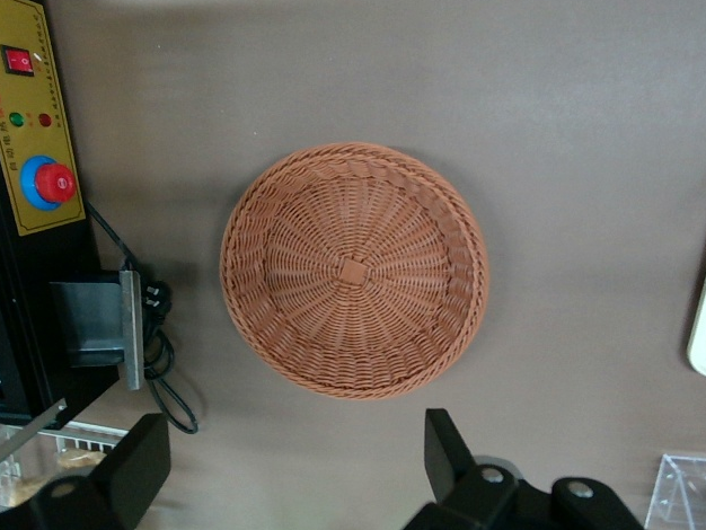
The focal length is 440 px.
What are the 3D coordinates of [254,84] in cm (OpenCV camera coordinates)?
(-10.8, -19.9, 48.1)

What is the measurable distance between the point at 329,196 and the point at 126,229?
10.62 inches

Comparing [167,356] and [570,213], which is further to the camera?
[167,356]

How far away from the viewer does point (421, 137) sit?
1.552 feet

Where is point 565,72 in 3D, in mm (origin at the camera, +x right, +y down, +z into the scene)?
(213, -193, 436)

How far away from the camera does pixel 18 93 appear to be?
44.0 cm

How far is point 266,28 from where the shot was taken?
1.518 ft

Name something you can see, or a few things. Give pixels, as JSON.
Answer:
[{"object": "tray", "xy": [705, 323]}]

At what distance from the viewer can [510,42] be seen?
0.435m

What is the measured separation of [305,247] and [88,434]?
0.466 m

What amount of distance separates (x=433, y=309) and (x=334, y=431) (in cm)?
23.3

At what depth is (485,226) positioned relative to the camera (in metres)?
0.492

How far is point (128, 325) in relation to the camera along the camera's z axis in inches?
19.57

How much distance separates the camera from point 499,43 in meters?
0.437

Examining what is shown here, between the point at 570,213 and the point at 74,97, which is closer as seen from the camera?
the point at 570,213

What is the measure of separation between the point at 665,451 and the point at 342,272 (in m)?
0.467

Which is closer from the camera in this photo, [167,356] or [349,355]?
[349,355]

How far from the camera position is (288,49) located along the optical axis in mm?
465
